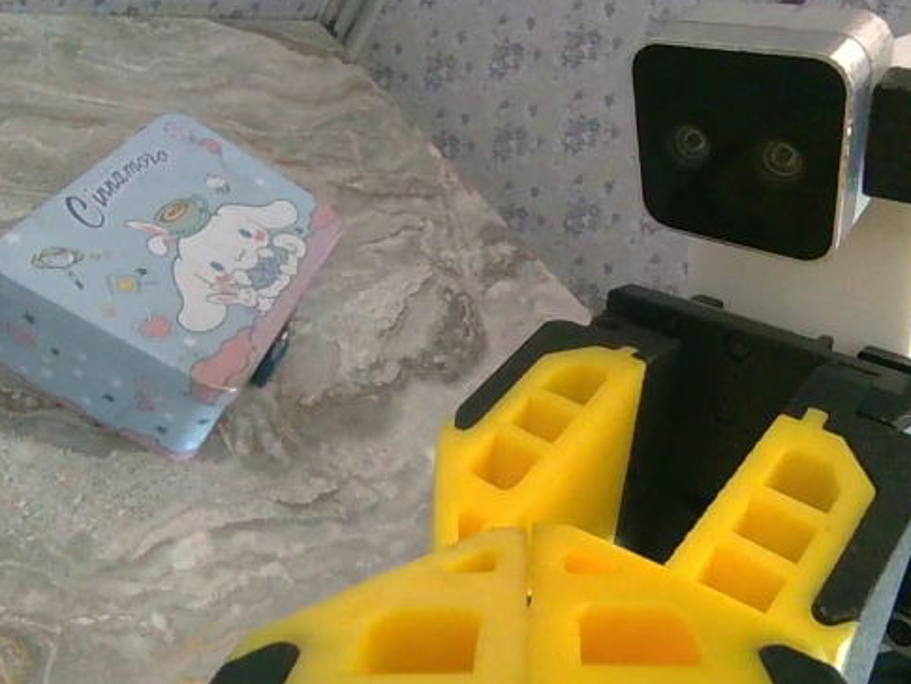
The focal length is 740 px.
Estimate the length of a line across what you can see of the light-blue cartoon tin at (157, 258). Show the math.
Physical size ≈ 18.4 cm
Opposite edges: (76, 408), (223, 138)
Apparent size = √((223 - 76)² + (408 - 138)²) = 307 px
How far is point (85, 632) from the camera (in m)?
0.325
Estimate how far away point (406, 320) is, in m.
0.574
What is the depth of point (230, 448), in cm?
42.2
